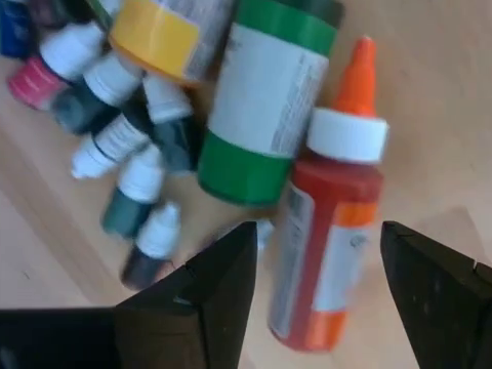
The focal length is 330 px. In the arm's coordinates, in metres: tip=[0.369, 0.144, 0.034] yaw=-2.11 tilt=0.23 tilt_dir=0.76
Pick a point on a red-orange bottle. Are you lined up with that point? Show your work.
Red-orange bottle: at (326, 226)
Going straight down, the gripper lands at: (329, 228)
Gap right in the image ≈ -0.001 m
Gap up in the image ≈ 0.001 m
Image right, in the arm's axes = (cos(yaw), sin(yaw)) = (cos(-2.11), sin(-2.11)) = (-0.513, -0.858)
Image up, in the arm's axes = (-sin(yaw), cos(yaw)) = (0.858, -0.513)
Move = gap right × image right + gap up × image up = -0.001 × (-0.513, -0.858) + 0.001 × (0.858, -0.513) = (0.001, 0.000) m
New position = tip + move = (0.369, 0.144) + (0.001, 0.000) = (0.370, 0.144) m
Length of the move = √(0.001² + 0.000²) = 0.001 m
Lined up (within 0.02 m)? 0.001 < 0.02, so yes
